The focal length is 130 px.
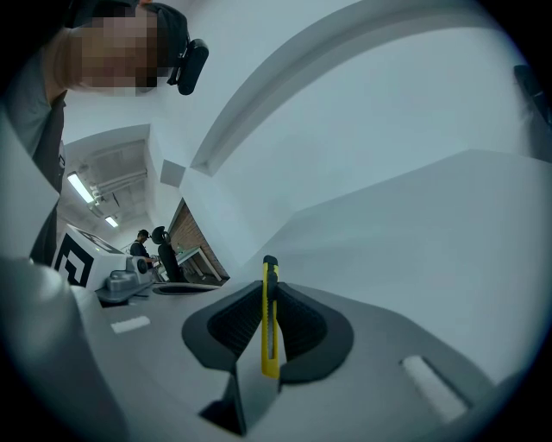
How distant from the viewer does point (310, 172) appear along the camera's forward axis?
2.146ft

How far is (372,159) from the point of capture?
0.47 meters

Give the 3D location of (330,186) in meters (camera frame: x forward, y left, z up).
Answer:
(0.629, -0.285, 0.164)

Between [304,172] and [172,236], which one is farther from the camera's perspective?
[172,236]

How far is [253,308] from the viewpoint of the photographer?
0.09m

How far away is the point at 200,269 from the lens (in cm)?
287.4

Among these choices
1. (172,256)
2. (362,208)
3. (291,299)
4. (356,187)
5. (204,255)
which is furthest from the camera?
(204,255)

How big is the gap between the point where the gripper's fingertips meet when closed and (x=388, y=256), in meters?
0.22

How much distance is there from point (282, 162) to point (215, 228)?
0.82 metres

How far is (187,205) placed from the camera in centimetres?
125.4

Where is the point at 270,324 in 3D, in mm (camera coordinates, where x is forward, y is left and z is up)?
(94, 4, -91)

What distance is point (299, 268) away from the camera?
300 millimetres

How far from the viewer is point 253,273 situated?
1.217 ft

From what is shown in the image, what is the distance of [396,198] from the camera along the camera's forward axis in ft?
1.02

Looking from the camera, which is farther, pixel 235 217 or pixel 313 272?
pixel 235 217

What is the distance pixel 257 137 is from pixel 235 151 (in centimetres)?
21.3

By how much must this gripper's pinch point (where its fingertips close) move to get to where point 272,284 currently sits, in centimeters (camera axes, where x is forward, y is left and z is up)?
(0.1, -0.4, -0.5)

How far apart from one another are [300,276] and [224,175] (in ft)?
3.29

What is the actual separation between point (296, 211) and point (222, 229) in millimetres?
685

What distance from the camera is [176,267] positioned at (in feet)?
3.71

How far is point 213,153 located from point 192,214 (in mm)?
701

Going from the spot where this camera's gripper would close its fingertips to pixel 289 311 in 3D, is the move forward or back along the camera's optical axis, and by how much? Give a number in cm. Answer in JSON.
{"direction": "back", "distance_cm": 2.2}

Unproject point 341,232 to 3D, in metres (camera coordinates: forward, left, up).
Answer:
(0.339, -0.184, -0.039)

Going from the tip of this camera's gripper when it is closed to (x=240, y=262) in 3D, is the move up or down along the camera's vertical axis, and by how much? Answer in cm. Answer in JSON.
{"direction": "down", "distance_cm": 35.8}

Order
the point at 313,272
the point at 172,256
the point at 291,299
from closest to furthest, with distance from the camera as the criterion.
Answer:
the point at 291,299, the point at 313,272, the point at 172,256

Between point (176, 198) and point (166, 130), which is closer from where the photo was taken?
point (166, 130)

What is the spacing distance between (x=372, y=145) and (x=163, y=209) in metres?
3.37
